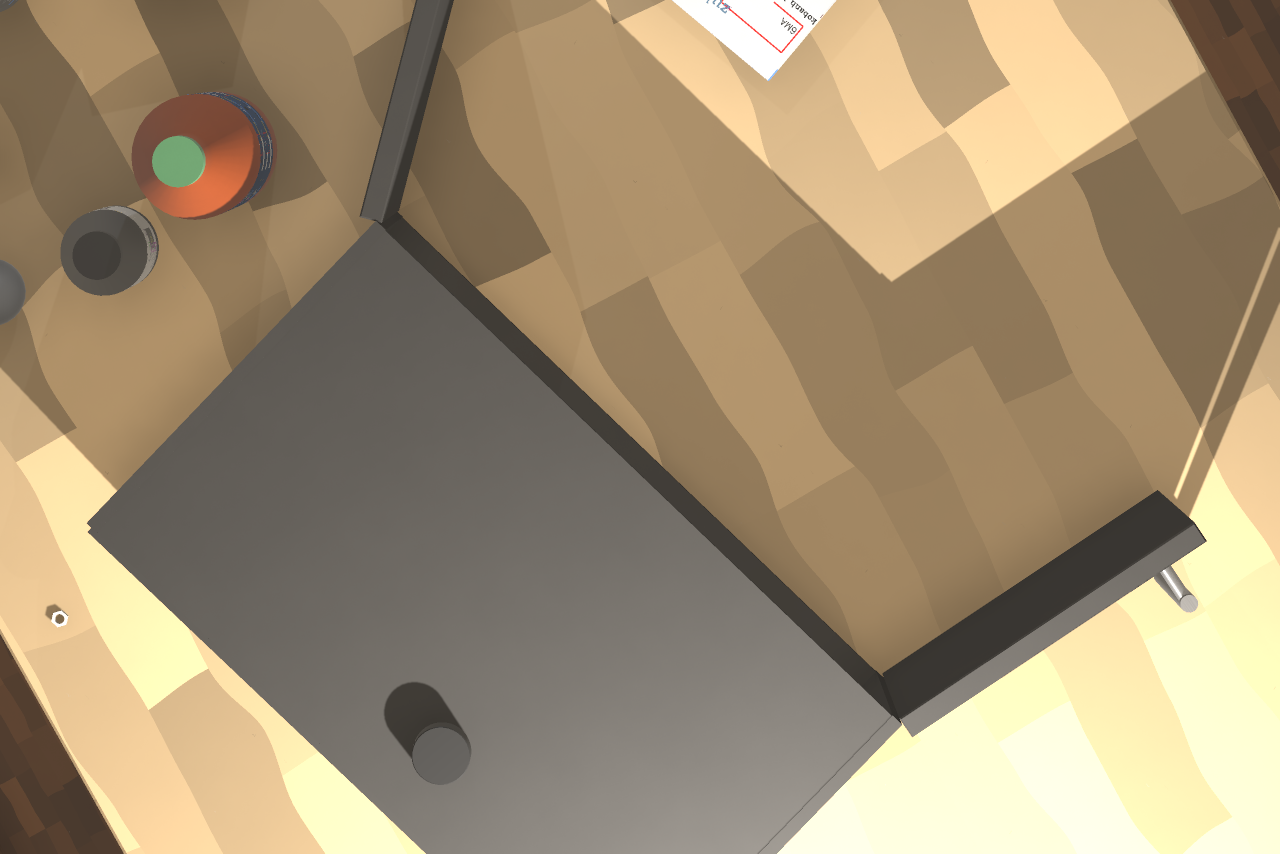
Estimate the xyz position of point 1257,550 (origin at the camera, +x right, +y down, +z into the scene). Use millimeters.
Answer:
(398, 80, 3452)

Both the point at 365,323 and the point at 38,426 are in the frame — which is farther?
the point at 38,426

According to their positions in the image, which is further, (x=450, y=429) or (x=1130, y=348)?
(x=1130, y=348)

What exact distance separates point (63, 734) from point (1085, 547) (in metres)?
0.670

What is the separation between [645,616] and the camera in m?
3.222

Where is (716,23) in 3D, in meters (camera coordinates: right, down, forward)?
(0.049, -0.257, 3.403)

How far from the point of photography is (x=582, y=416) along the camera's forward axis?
3438 mm

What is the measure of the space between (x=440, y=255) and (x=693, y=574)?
331mm

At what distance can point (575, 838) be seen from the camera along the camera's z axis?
323.2 centimetres

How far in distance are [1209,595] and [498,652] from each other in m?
0.509

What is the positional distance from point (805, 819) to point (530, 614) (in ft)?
0.680

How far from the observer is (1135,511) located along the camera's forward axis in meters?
3.418

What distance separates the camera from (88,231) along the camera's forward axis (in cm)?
332.6

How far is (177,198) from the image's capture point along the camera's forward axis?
126.79 inches

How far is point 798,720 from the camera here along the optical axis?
3227 millimetres

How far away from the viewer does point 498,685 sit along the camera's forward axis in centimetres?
322.5
